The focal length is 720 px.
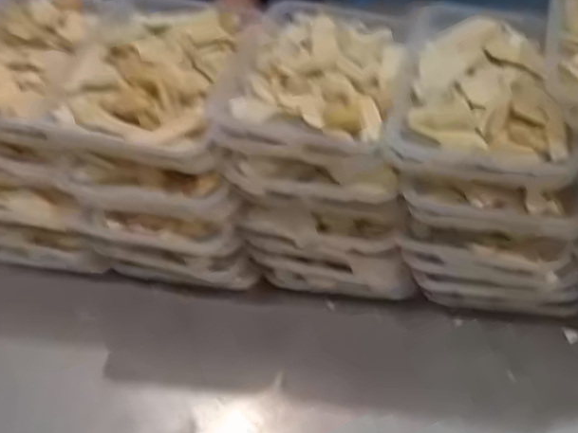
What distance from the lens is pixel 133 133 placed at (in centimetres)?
54.7

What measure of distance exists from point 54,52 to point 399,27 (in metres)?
0.283

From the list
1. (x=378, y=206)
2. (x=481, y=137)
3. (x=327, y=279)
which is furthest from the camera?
(x=327, y=279)

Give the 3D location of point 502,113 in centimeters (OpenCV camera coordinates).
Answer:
(15.0, -7.3, 49.5)

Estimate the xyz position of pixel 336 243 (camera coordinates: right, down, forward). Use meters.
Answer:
(0.039, 0.021, 0.569)

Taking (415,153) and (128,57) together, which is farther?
(128,57)

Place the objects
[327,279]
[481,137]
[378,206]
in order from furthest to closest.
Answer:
[327,279] > [378,206] > [481,137]

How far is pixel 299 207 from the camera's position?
0.565 meters

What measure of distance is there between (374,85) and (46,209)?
11.38 inches

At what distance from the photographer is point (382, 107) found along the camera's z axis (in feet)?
1.731

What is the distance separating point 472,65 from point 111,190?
0.295 metres

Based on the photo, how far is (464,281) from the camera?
1.840 feet

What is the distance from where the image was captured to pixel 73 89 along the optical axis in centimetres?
57.2

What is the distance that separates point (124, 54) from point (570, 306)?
0.404 metres

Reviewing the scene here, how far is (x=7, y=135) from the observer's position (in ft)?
1.904

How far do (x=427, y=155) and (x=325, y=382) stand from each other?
0.635 feet

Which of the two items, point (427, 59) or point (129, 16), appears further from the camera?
point (129, 16)

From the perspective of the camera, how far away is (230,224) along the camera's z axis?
0.577 metres

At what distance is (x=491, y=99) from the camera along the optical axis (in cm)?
50.9

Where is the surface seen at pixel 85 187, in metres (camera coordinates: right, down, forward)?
(-0.156, -0.022, 0.591)

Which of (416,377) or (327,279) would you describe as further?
(327,279)

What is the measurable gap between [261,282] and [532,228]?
0.784 ft

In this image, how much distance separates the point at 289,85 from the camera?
0.547 metres
